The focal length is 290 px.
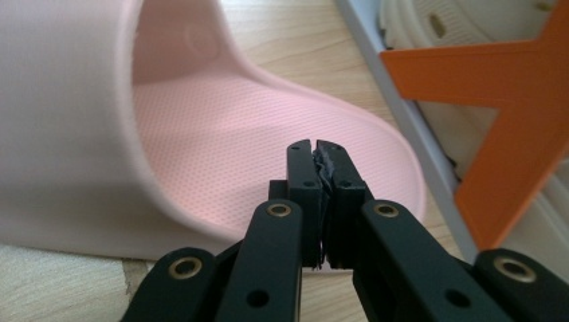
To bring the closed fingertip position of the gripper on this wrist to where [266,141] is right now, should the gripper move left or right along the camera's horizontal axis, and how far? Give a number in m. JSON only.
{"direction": "left", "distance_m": 0.020}

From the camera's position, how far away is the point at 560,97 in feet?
0.399

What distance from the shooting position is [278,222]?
0.068 meters

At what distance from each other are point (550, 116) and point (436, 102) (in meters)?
0.061

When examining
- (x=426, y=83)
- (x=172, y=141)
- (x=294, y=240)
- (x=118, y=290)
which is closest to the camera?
(x=294, y=240)

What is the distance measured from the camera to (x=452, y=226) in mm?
179

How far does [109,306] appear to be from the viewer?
0.367ft

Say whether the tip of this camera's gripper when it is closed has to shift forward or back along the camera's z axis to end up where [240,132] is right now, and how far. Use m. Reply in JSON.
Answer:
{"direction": "forward", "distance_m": 0.044}

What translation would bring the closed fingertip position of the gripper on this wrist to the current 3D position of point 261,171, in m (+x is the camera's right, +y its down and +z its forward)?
(-0.022, -0.001, 0.039)

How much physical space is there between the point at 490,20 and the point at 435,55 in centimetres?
2.9

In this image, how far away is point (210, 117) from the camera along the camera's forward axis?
0.153 metres

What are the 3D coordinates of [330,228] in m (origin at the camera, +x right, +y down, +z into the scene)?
(0.014, 0.020, 0.083)

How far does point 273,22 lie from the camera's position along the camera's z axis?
7.76 inches

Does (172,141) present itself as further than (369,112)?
No

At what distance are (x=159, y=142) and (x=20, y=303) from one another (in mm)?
78

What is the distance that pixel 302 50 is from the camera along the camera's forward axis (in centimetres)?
19.6

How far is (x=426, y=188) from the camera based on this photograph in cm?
18.7

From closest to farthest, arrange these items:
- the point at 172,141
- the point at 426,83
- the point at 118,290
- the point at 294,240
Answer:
1. the point at 294,240
2. the point at 118,290
3. the point at 172,141
4. the point at 426,83

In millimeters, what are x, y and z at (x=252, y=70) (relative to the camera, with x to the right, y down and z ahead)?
(-18, -53, 170)

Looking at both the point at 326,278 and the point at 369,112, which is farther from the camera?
the point at 369,112

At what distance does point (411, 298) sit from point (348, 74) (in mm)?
175

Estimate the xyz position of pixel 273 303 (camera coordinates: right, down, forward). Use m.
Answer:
(-0.002, 0.023, 0.047)

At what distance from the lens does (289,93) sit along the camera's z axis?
6.90 inches

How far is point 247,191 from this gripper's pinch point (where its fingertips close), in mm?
44

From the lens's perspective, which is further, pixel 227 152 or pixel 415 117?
pixel 415 117

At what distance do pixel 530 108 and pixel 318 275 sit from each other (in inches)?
4.96

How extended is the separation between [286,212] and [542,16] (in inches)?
5.79
